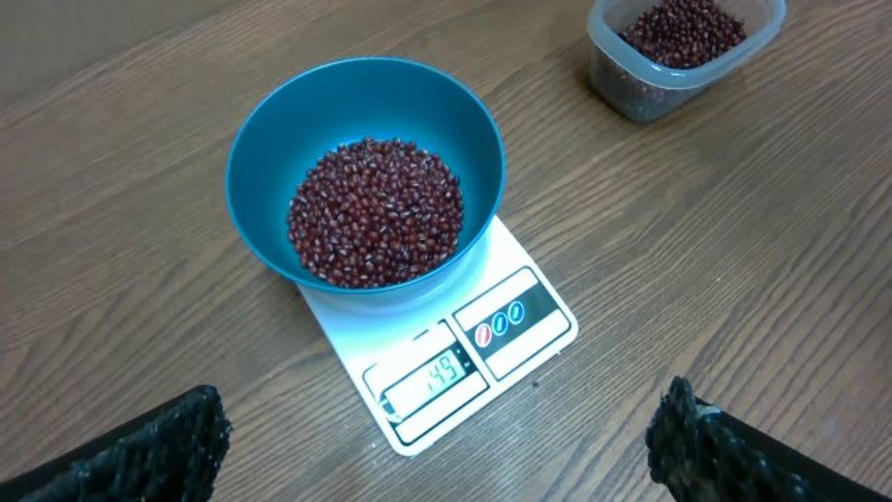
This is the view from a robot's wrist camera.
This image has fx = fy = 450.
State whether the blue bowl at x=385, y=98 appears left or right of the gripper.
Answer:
left
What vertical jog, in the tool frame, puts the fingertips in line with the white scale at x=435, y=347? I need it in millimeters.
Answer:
122 mm down
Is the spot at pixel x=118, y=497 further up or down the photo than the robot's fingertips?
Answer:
down
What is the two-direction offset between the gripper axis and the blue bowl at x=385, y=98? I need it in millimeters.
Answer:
45 mm left, 29 mm up
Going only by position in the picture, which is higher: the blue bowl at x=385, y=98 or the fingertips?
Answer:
the blue bowl at x=385, y=98
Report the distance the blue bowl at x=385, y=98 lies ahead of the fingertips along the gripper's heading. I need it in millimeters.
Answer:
271 mm
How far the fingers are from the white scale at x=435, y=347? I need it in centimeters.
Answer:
21.6 cm
